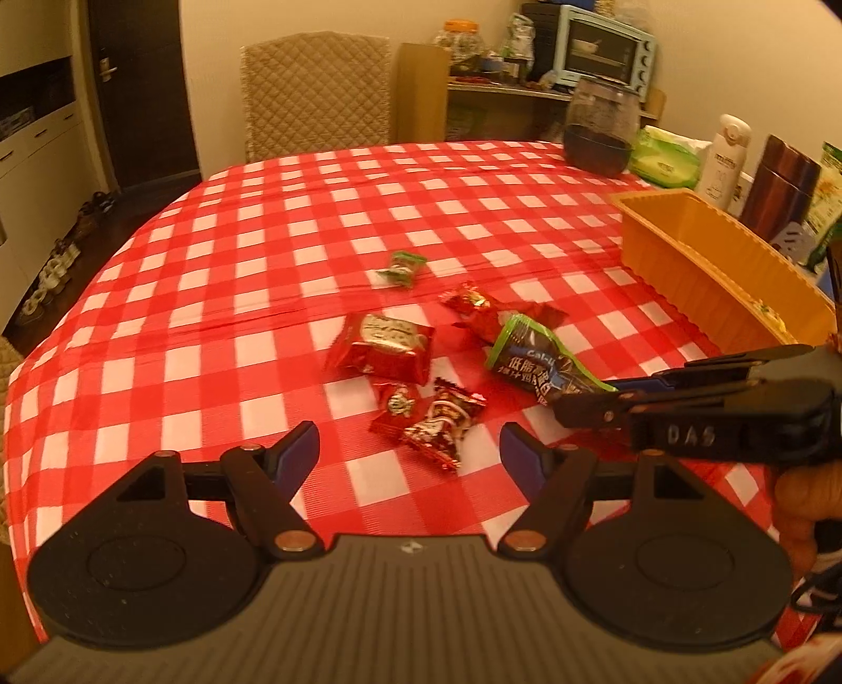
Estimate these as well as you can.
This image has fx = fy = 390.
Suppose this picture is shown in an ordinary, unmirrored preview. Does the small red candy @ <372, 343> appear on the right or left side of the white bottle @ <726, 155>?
left
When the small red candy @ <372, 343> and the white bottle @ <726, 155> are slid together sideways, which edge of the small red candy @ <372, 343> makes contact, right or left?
right
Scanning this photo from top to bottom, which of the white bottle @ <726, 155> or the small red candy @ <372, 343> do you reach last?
the small red candy
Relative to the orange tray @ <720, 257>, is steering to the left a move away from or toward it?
away from
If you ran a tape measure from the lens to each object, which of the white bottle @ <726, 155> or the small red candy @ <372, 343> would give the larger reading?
the white bottle
